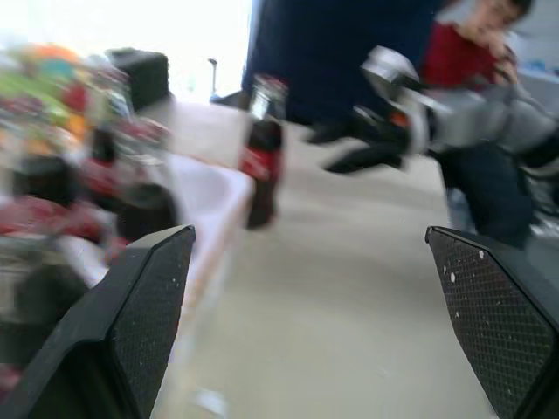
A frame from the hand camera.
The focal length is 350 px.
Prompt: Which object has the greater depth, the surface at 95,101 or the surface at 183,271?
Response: the surface at 95,101

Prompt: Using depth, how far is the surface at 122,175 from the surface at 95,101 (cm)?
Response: approximately 10.0 centimeters

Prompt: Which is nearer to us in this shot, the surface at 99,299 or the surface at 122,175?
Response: the surface at 99,299

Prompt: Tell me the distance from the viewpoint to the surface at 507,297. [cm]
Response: approximately 6.8 centimeters

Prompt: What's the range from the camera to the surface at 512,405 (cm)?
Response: approximately 6.5 centimeters

